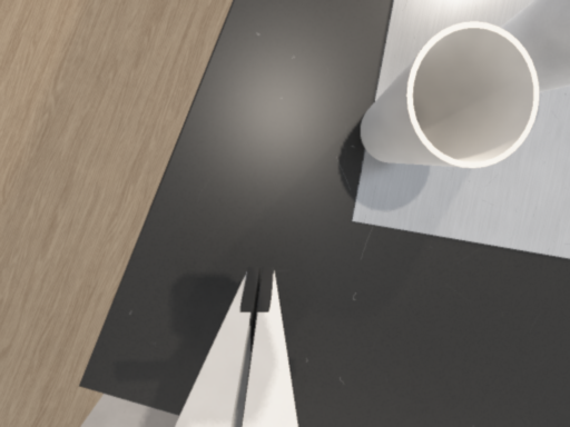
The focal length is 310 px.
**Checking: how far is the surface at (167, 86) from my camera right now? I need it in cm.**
~99.4 centimetres

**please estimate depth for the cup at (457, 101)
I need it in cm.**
~22.0 centimetres

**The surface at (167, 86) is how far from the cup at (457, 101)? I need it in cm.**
~97.4 centimetres

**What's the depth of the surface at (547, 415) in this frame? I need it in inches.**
~12.1 inches

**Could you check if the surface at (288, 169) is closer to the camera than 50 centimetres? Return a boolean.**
true

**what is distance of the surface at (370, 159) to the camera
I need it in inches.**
~10.4 inches

